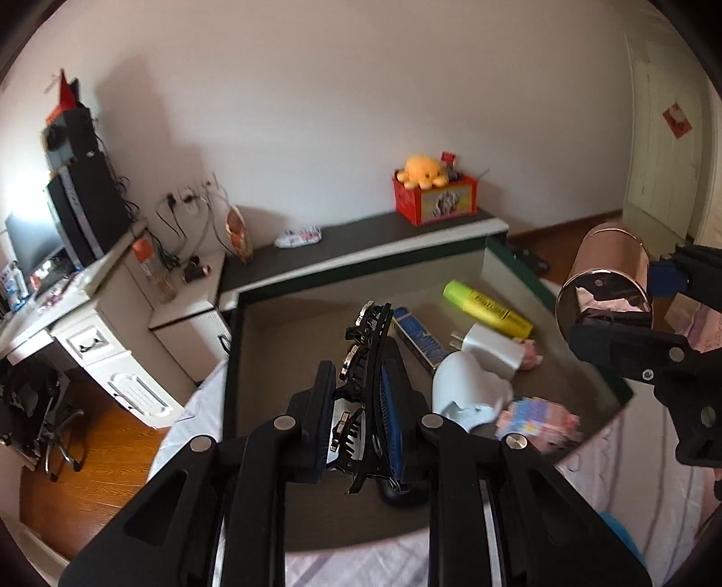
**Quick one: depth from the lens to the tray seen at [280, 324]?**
The depth is 0.293 meters.

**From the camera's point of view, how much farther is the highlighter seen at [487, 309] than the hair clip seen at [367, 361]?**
Depth difference is 0.133 meters.

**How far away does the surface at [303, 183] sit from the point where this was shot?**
Depth: 1.077 meters.

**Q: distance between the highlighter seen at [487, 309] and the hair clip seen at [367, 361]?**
0.184 meters or so.

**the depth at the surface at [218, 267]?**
Maybe 1.008 meters.

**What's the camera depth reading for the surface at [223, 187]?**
Estimated at 0.984 meters.

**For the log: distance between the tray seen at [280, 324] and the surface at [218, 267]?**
Approximately 0.862 meters.

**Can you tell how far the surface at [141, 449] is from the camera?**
Estimated at 0.841 meters.

